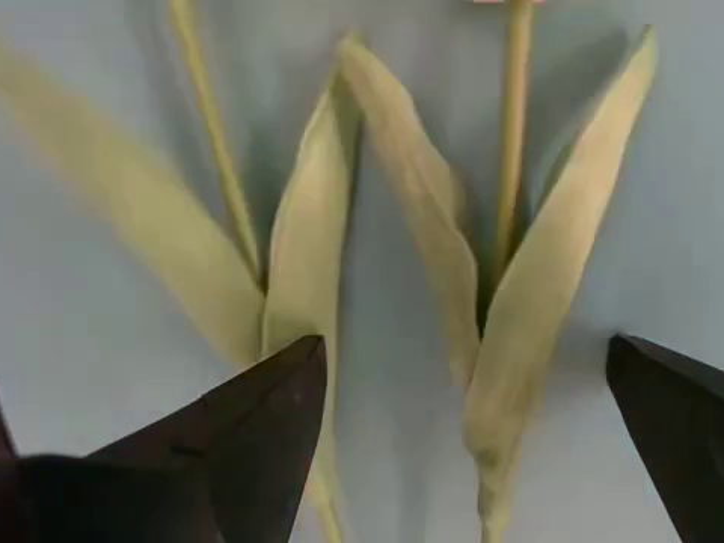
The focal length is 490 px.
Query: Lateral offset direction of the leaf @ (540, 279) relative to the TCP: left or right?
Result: right
